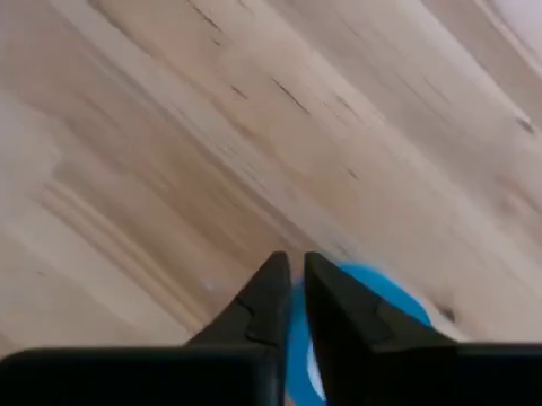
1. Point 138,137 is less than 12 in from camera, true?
yep
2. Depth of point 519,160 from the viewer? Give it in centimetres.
~15.9 cm
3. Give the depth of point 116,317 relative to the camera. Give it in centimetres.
~14.8 cm
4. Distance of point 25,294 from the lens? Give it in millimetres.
~143 mm
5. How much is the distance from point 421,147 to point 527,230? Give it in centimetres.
~6.3 cm
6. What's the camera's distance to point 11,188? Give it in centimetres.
~13.8 cm
